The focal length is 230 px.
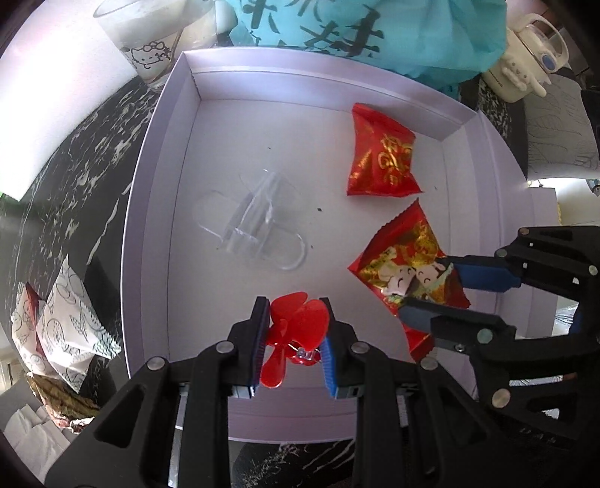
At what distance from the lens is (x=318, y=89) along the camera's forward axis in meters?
0.138

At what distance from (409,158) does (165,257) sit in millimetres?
170

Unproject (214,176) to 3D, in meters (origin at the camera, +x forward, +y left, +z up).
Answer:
(0.146, 0.054, 0.044)

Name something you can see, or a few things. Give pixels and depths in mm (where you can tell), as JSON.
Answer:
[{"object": "small red plastic propeller", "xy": [296, 327], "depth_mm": 100}, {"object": "cartoon cat", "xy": [150, 45]}, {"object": "dark marbled table", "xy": [75, 180]}, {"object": "white box", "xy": [150, 210], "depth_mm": 109}]

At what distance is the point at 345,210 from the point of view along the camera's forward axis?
0.154m

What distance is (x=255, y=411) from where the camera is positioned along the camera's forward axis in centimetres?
13.9

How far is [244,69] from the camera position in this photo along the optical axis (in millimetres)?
118

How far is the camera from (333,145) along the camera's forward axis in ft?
0.514

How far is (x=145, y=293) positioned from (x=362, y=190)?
14.6 cm

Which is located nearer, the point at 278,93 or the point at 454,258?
the point at 454,258

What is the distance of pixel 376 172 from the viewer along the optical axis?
13.7 cm

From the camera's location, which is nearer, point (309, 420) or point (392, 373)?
point (392, 373)

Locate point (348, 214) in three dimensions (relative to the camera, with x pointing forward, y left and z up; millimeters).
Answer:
(154, -38, 18)

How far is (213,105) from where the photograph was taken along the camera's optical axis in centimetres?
14.9

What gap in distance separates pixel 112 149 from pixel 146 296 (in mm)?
140

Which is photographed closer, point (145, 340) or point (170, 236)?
point (145, 340)

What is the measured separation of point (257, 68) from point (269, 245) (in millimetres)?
119

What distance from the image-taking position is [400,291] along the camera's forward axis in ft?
0.333
